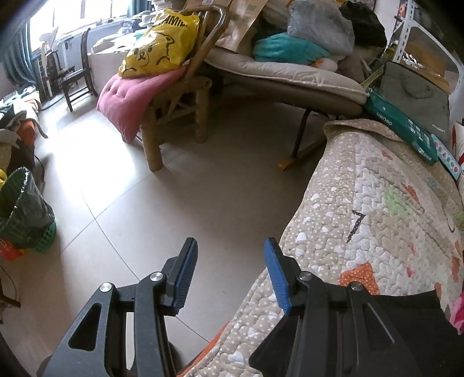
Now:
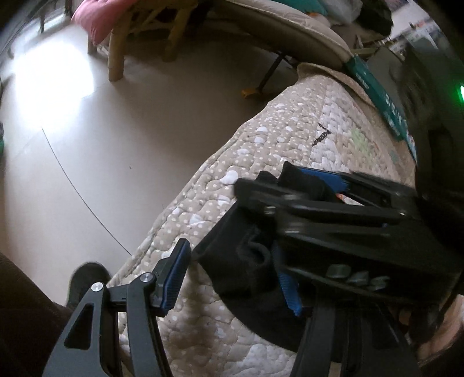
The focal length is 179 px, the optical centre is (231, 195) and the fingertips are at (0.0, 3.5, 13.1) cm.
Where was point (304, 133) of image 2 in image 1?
[339, 231]
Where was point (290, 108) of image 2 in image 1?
[325, 200]
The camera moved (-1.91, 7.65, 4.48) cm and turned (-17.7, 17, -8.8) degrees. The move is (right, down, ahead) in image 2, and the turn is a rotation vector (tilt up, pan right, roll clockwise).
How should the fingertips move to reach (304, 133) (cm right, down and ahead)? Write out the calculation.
In image 1: (339, 231)
Lens distortion: too large to triangulate
Depth by eye ≈ 21.4 cm
Right of the camera ≈ 9.7 cm
Down from the camera ≈ -8.2 cm
Offset = (right, down, depth) − fingertips = (9.7, -8.2, 21.4) − (0.0, 3.5, 13.1) = (9.7, -11.7, 8.3) cm
Would closing now pinch that exact spot? no
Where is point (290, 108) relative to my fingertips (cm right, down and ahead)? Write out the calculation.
In image 1: (325, 200)
Lens distortion: too large to triangulate
Depth by eye ≈ 25.0 cm
Right of the camera ≈ 9.5 cm
Down from the camera ≈ -13.8 cm
Offset = (right, down, depth) − fingertips = (9.5, -13.8, 25.0) − (0.0, 3.5, 13.1) = (9.5, -17.3, 11.9) cm
Would closing now pinch that exact spot? no
